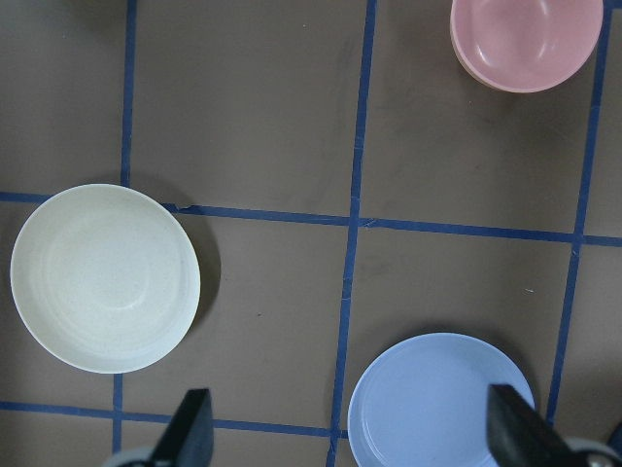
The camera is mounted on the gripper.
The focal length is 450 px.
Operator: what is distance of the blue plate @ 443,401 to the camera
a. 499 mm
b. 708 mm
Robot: a. 499 mm
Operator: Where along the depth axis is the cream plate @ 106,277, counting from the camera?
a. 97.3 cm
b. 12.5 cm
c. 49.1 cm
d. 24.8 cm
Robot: c. 49.1 cm
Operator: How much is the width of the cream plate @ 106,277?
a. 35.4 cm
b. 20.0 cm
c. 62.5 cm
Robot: b. 20.0 cm
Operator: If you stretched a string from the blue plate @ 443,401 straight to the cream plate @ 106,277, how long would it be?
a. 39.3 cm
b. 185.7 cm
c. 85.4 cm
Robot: a. 39.3 cm
